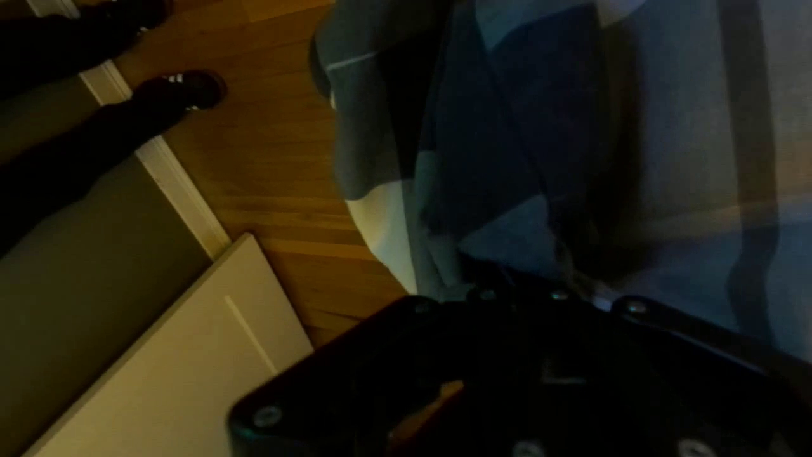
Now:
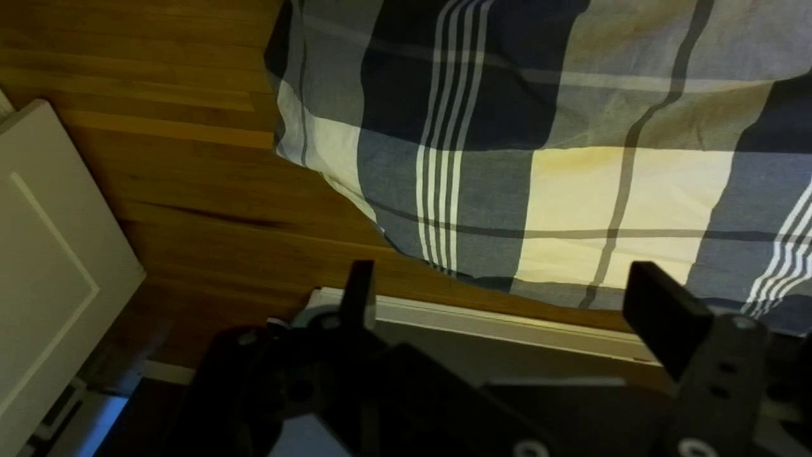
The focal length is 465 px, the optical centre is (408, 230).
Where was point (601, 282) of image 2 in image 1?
out of view
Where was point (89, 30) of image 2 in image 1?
[281, 178]
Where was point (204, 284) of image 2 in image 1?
hidden
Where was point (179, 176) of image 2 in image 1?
[351, 290]
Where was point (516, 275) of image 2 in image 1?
out of view
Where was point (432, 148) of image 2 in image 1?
hidden
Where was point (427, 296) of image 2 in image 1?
hidden
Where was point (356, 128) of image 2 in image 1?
hidden
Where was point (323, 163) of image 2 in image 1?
hidden
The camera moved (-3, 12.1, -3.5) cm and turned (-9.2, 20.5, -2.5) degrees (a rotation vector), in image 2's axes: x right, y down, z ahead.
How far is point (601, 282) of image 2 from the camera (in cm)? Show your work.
Match in image 1: out of view, so can't triangulate
Estimated depth ~ 43.9 cm
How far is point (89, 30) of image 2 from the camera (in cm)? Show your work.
Match in image 1: (281, 178)
Lens distortion: small
With the camera's turn undone = (281, 178) rotated by (9.2, -20.5, 2.5) degrees = (68, 70)
Disparity in y = 70 - 30 = 40 px
Pixels from centre = 70 - 230 = -160 px
Depth = (focal length * move down - pixels from centre * move ahead) / disparity = (465 * 12.1 - (-160) * (-3.5)) / 40 = (5626.5 - 560) / 40 = 5066.5 / 40 = 126.7 cm
